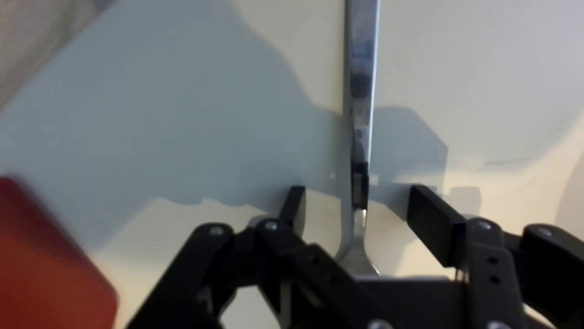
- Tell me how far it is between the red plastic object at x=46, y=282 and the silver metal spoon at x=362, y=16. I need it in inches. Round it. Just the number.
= 8
